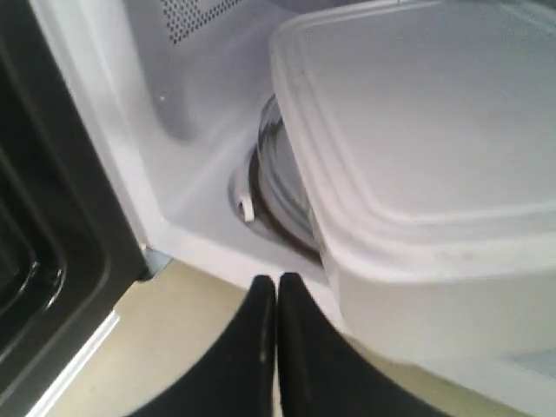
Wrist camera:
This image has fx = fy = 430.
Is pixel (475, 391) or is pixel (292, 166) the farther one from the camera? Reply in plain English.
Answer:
Of pixel (475, 391) and pixel (292, 166), the more distant from the viewpoint is pixel (292, 166).
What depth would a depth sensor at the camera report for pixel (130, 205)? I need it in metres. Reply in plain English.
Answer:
The estimated depth of pixel (130, 205) from the camera is 0.219 m.
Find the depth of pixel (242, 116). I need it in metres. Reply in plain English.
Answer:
The distance from the camera to pixel (242, 116) is 0.285 m.
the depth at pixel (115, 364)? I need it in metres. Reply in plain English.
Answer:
The camera is separated from pixel (115, 364) by 0.231 m.
